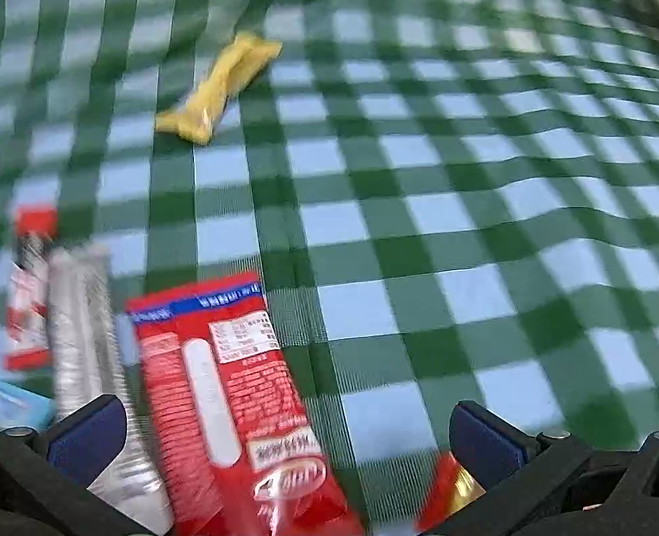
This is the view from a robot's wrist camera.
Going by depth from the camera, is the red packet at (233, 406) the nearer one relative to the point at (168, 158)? yep
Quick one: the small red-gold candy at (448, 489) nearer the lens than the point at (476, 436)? nope
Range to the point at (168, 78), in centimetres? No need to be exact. Maybe 35 centimetres.
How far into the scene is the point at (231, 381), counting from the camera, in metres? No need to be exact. I'd estimate 0.19 metres.
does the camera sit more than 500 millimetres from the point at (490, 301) nope
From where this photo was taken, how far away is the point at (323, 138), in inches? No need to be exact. It's about 12 inches away.
